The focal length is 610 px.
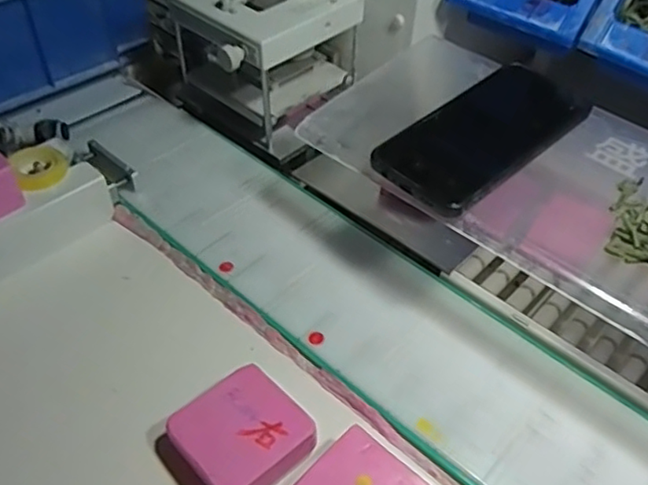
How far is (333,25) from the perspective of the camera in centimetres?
55.2

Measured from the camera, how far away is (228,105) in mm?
596

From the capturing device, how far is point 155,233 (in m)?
0.495

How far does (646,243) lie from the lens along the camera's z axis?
356 millimetres

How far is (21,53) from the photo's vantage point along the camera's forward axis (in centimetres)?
58.6

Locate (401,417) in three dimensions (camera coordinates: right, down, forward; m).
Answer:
(0.050, 0.113, 0.386)

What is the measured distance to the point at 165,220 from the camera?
0.502 metres

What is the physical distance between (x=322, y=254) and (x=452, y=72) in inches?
7.06

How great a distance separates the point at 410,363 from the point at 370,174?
133mm

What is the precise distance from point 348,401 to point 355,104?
0.220 meters

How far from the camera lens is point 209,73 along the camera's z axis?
0.604m

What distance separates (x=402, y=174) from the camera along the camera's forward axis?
0.395m

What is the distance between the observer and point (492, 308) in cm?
45.3

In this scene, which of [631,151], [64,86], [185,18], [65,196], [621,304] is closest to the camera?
[621,304]

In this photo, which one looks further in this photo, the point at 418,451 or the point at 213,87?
the point at 213,87

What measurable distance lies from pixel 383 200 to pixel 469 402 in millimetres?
210

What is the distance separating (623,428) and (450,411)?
0.110 m

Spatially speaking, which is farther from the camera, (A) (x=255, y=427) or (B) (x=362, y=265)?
(B) (x=362, y=265)

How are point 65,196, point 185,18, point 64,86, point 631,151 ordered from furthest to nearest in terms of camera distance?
point 64,86 → point 185,18 → point 65,196 → point 631,151

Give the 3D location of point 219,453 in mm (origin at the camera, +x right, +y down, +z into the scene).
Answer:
(-59, 121, 345)

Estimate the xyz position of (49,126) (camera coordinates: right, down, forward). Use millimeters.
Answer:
(-238, -100, 547)

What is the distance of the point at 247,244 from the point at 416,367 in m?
0.165
